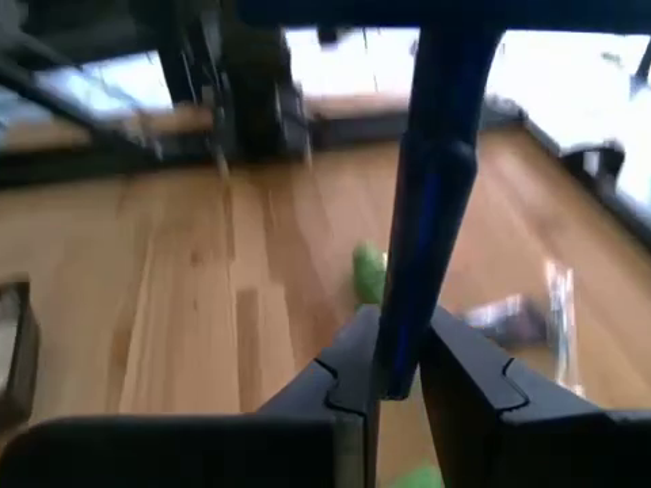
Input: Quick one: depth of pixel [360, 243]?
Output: approx. 0.447 metres
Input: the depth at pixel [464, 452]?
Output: approx. 0.069 metres
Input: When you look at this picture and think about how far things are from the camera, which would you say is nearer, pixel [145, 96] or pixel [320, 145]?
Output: pixel [320, 145]
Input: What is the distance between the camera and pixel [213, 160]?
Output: approx. 0.566 metres
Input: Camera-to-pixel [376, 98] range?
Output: approx. 0.661 metres
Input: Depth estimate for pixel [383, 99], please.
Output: approx. 0.661 metres
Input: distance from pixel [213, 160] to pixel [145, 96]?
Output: approx. 0.252 metres
